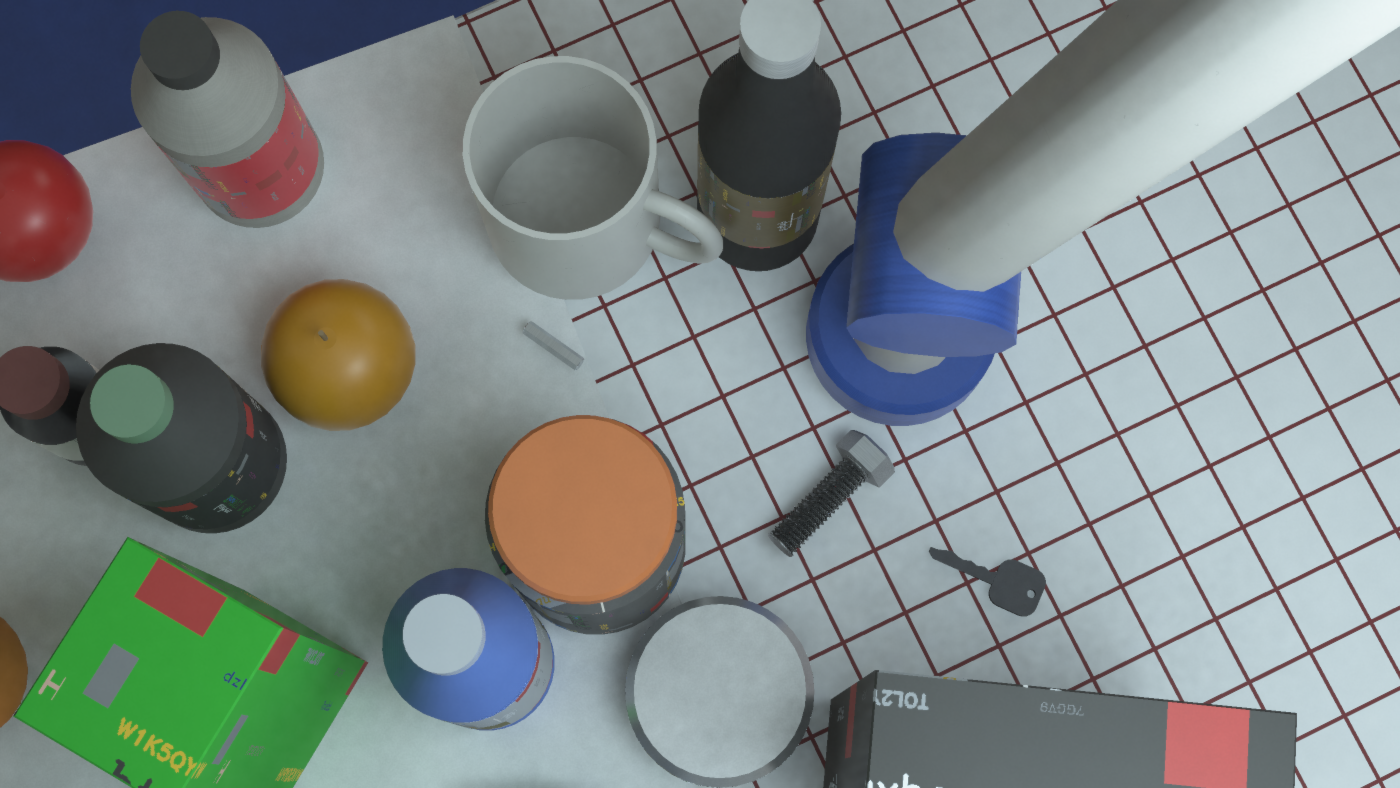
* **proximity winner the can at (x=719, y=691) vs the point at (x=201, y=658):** The point at (x=201, y=658)
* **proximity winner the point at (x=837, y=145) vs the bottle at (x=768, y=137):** The bottle at (x=768, y=137)
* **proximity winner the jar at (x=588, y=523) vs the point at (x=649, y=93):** The jar at (x=588, y=523)
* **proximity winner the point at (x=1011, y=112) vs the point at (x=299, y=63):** The point at (x=1011, y=112)
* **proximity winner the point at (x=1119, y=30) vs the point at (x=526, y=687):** The point at (x=1119, y=30)
